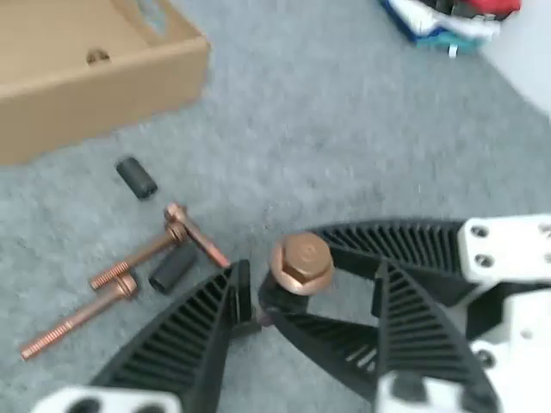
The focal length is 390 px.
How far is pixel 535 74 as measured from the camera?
0.60 m

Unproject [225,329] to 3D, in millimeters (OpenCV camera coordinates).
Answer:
(-13, 34, 107)

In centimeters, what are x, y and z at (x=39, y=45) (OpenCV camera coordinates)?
(-21.9, -15.1, 36.3)

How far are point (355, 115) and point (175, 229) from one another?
0.27m

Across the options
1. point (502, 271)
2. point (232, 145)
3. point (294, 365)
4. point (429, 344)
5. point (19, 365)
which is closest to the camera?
point (429, 344)

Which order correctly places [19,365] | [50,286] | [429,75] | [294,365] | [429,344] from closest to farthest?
[429,344] → [19,365] → [50,286] → [294,365] → [429,75]

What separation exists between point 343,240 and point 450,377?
74 millimetres

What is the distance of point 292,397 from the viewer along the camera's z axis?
0.883 feet

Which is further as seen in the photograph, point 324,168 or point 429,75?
point 429,75

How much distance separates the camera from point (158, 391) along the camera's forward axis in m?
0.08

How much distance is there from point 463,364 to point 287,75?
16.57 inches

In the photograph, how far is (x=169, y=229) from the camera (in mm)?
292

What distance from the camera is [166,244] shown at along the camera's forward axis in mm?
290

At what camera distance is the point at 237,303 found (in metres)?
0.12

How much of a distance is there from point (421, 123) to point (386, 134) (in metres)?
0.07

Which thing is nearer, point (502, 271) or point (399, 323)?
point (399, 323)

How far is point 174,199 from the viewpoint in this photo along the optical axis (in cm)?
32.2

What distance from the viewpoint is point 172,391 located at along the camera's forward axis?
0.260 ft

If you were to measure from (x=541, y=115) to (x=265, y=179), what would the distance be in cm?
49.5

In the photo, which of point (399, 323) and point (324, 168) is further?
point (324, 168)

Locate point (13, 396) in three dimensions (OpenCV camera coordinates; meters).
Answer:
(-0.150, 0.109, 0.222)

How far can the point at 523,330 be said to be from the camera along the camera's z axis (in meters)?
0.11

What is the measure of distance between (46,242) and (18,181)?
5.6 centimetres
